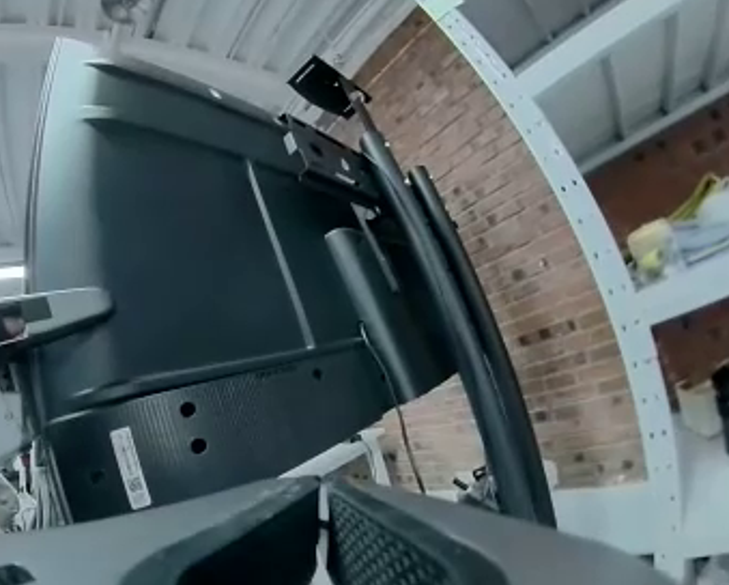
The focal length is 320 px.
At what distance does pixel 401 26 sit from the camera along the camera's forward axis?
1.381 m

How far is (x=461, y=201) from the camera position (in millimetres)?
1299

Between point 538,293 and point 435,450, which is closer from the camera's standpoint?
point 538,293

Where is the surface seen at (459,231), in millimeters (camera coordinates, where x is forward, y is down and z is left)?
(1315, -250, -385)

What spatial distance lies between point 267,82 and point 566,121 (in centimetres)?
169.2

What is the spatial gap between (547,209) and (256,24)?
1679 millimetres

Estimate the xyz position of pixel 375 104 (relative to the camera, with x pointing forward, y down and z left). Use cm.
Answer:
(153.9, -94.3, -7.1)

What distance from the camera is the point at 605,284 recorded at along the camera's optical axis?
0.464m

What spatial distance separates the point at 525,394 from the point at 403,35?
1.683 m

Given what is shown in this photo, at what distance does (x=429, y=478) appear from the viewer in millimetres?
1460

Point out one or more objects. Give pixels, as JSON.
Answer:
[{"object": "screen", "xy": [198, 284]}]

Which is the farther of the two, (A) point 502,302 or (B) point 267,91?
(B) point 267,91

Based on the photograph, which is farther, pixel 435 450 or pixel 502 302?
pixel 435 450

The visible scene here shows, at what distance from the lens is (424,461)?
1.478 m

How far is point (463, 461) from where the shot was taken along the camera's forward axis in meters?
1.340

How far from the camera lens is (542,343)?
3.671 feet

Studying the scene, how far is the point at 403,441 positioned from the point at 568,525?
0.845 metres

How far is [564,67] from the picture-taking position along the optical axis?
46.9cm
